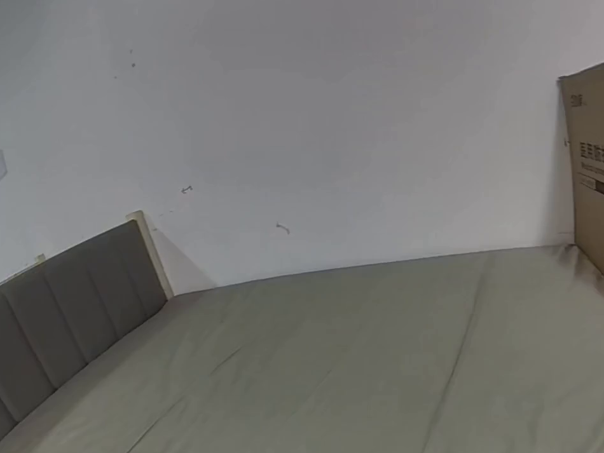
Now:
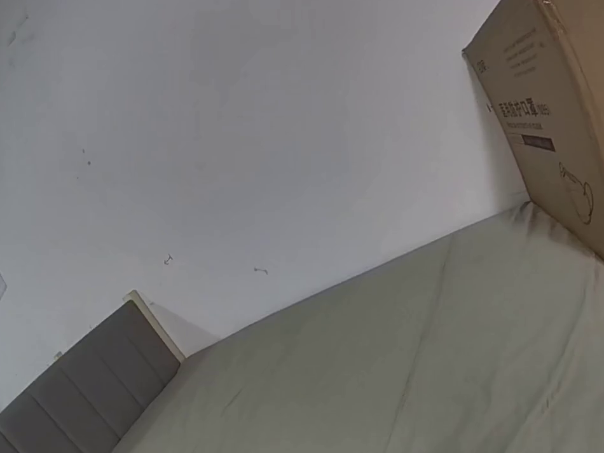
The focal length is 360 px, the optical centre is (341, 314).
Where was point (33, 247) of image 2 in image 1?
[46, 138]
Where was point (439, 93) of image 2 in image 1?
[524, 110]
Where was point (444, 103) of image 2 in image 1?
[526, 122]
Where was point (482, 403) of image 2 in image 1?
[525, 441]
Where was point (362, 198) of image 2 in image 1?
[413, 187]
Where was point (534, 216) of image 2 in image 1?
[579, 262]
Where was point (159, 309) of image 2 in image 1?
[160, 237]
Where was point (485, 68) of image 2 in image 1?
[580, 103]
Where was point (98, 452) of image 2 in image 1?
[62, 376]
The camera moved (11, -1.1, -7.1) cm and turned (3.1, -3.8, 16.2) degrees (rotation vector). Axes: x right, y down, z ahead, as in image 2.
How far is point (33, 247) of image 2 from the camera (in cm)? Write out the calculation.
In image 1: (46, 138)
Lens distortion: too large to triangulate
Estimated depth: about 141.3 cm
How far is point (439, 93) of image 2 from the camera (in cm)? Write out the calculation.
In image 1: (524, 110)
Lens distortion: too large to triangulate
Estimated depth: about 90.2 cm
